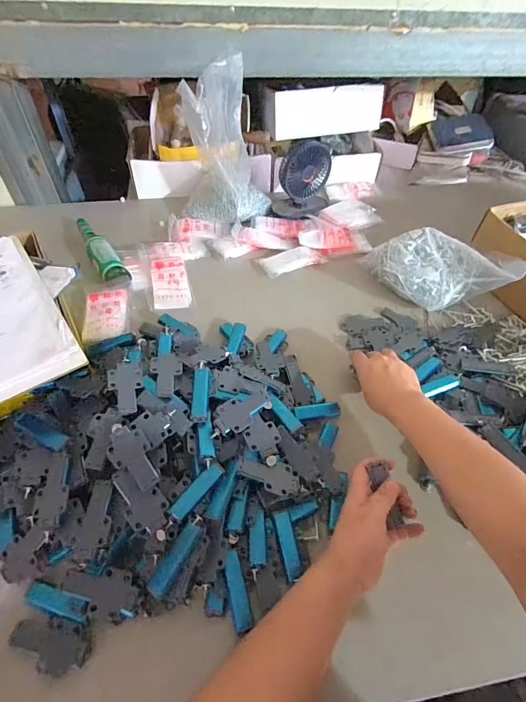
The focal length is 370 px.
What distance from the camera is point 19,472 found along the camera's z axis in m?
0.417

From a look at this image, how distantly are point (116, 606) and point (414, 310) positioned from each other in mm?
647

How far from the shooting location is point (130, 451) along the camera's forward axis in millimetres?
418

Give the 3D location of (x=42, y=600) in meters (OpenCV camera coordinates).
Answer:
(-0.233, 0.264, 0.381)

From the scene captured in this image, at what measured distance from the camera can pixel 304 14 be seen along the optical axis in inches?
28.64

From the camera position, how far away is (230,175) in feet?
2.543

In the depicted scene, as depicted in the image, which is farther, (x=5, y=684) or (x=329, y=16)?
(x=329, y=16)

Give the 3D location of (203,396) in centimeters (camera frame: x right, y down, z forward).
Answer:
(-7.9, 6.0, 48.0)

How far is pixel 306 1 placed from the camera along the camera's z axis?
2.342 feet

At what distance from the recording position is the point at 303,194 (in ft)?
2.757

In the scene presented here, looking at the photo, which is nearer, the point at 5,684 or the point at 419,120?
the point at 5,684

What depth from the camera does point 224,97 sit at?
0.715 metres

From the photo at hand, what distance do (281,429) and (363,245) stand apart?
1.676 ft

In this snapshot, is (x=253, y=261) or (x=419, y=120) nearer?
(x=253, y=261)

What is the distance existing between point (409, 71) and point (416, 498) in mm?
901

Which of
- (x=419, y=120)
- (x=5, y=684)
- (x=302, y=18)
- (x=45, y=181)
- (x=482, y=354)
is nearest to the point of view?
(x=5, y=684)

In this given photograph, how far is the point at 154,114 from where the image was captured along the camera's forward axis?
91.1cm

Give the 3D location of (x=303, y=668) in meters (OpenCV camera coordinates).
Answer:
(0.035, 0.278, 0.314)

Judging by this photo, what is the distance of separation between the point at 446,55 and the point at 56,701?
123.5cm

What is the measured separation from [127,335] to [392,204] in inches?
34.92

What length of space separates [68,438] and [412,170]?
3.808ft

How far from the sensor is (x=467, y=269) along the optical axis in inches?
27.58

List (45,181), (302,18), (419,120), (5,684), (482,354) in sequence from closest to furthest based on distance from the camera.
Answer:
1. (5,684)
2. (482,354)
3. (302,18)
4. (45,181)
5. (419,120)
